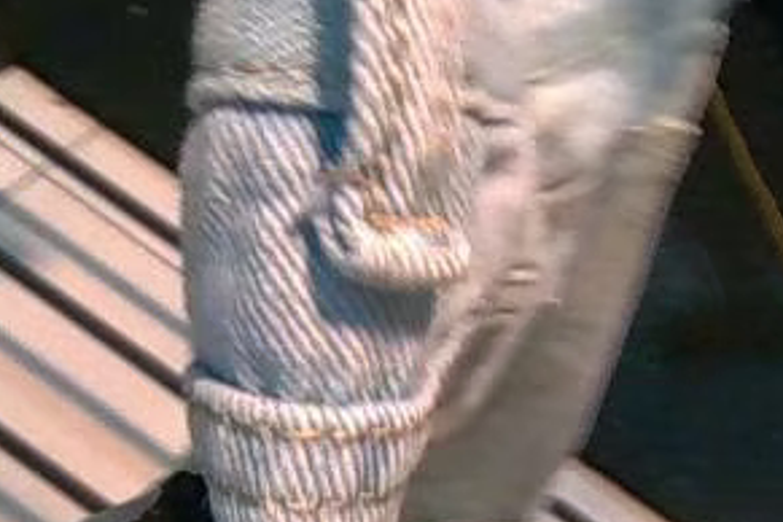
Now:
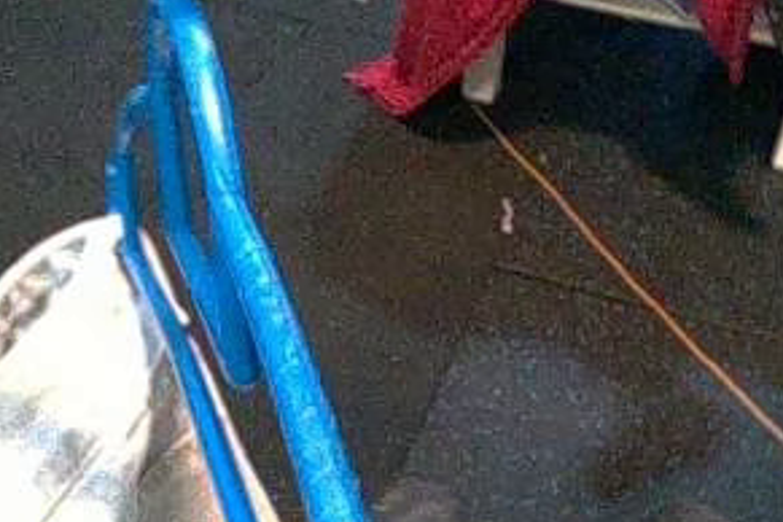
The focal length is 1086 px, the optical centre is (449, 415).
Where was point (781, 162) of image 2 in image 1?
out of view
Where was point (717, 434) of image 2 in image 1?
out of view
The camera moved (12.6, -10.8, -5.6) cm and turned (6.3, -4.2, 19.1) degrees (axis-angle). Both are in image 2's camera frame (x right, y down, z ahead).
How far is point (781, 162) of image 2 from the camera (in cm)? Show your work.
In image 1: out of view, so can't triangulate
Depth ≈ 148.3 cm
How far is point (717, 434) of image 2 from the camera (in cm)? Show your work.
In image 1: out of view, so can't triangulate
Depth ≈ 118.7 cm
